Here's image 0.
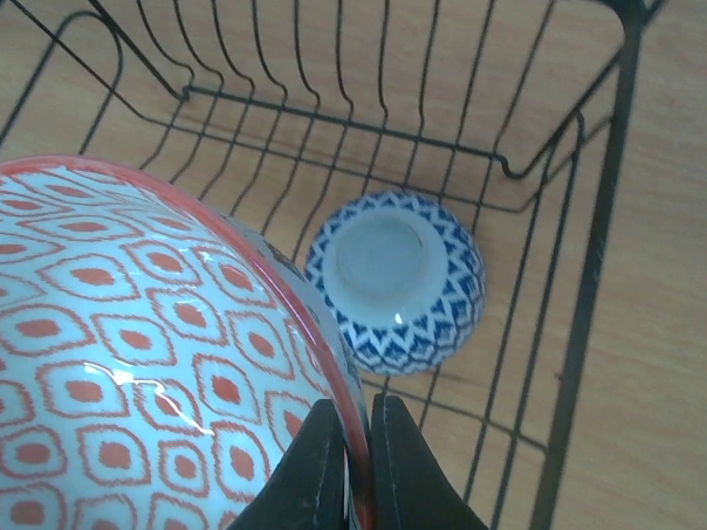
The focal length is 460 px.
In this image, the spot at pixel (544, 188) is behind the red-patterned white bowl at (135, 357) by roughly 19.8 centimetres.
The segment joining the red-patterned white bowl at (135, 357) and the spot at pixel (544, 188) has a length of 29.2 centimetres.
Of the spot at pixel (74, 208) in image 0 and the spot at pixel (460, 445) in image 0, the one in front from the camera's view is the spot at pixel (74, 208) in image 0.
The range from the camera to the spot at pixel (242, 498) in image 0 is 12.7 centimetres.
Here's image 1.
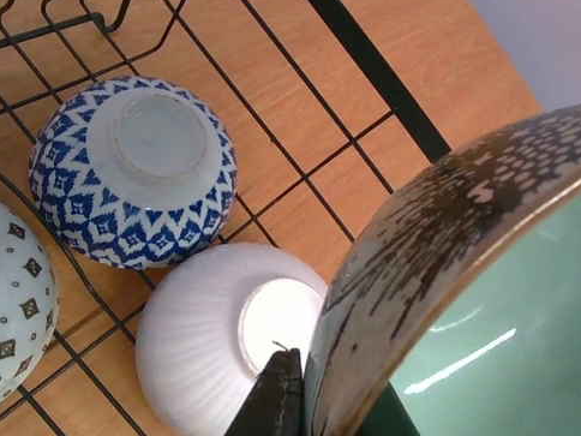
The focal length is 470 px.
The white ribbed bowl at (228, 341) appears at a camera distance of 22.9 centimetres.
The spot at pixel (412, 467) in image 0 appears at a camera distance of 6.3 centimetres.
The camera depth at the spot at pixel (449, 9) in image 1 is 59.3 centimetres.
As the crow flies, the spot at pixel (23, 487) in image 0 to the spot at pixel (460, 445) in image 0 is 23.7 centimetres.
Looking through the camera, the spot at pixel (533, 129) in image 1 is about 7.4 centimetres away.
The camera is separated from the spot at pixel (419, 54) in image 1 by 52.6 centimetres.
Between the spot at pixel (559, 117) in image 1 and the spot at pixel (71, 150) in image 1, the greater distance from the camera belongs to the spot at pixel (71, 150) in image 1.
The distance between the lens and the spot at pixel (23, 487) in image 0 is 12.2 centimetres.
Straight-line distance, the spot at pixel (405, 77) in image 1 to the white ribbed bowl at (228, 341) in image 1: 37.3 centimetres.
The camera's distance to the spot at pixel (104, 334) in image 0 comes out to 12.9 centimetres.
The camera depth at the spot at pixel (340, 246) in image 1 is 37.9 centimetres.
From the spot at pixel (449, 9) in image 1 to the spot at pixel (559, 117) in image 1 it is 60.3 centimetres.
